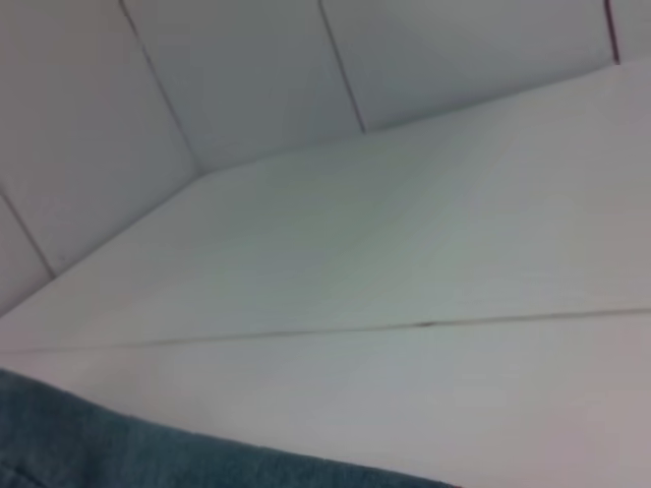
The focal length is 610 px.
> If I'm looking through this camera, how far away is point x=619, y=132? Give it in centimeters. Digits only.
61.1
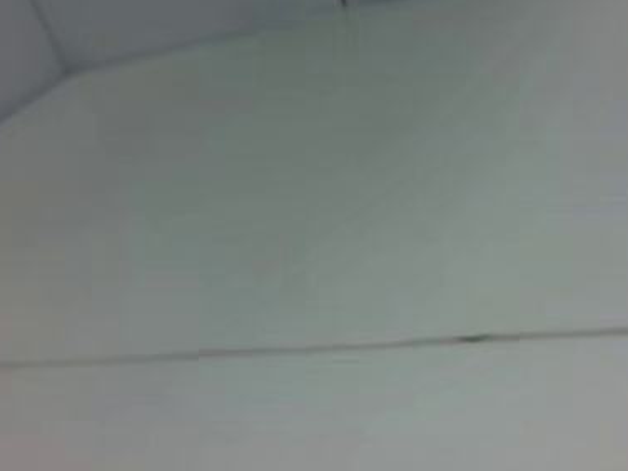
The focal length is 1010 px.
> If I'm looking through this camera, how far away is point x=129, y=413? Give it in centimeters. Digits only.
44.7
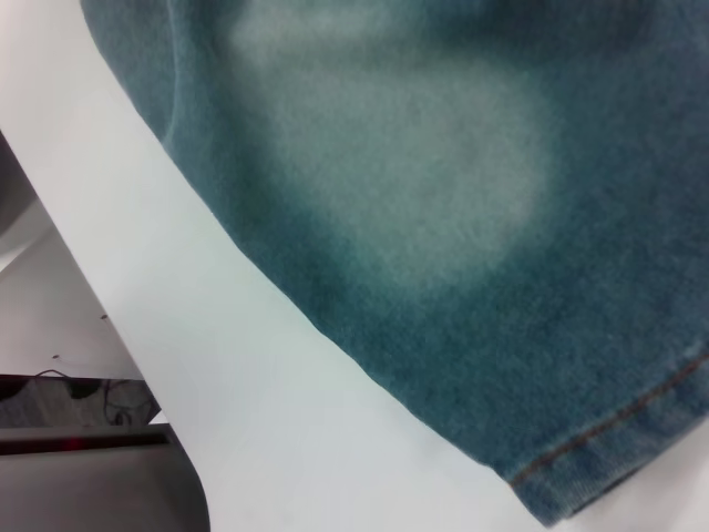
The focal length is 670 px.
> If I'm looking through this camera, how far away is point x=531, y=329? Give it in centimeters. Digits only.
23.1
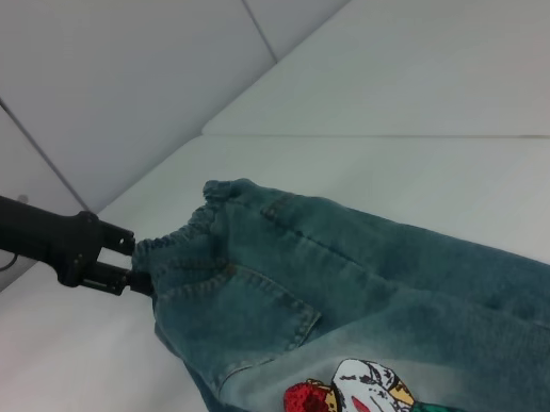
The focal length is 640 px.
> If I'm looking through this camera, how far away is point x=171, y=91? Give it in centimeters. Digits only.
87.1
